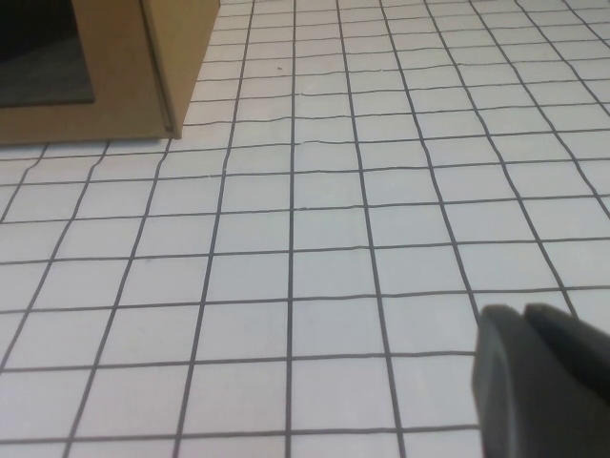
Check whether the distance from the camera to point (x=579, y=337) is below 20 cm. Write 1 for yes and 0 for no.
1
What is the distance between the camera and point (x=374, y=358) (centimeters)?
About 27.5 cm from the camera.
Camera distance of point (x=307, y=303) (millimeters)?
The depth is 304 mm.
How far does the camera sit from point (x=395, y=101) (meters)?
The camera is 0.467 m from point (x=395, y=101).
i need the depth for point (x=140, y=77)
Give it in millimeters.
Depth: 410 mm.
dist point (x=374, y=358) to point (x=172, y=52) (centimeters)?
They're about 28.4 cm apart.
